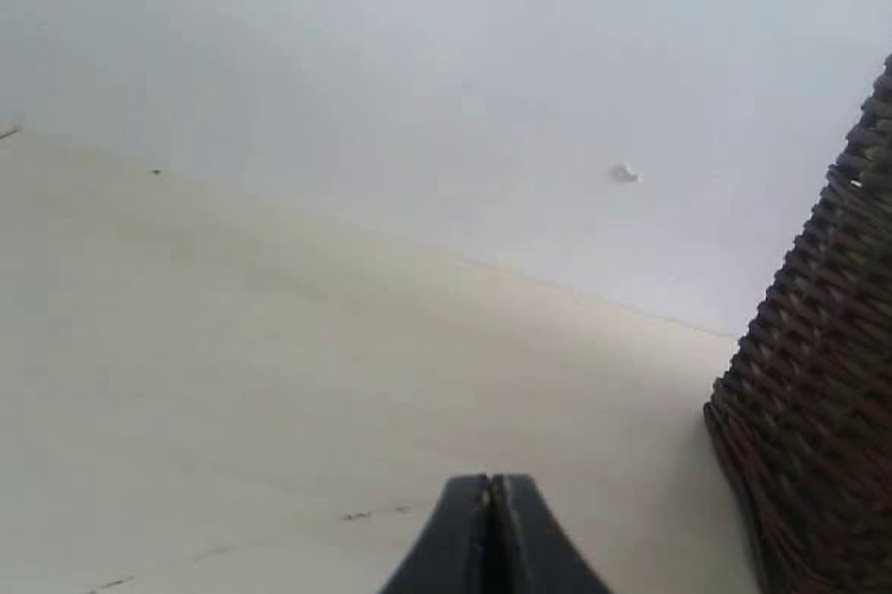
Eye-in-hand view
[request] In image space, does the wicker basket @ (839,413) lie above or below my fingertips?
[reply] The wicker basket @ (839,413) appears above the fingertips in the shot.
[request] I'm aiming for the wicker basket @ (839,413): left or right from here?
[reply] It's right for the wicker basket @ (839,413).
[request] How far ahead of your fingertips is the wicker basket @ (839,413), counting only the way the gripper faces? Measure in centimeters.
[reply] I'd say 24.1 cm.
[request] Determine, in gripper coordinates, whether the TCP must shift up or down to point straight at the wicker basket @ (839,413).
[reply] You'd move down.
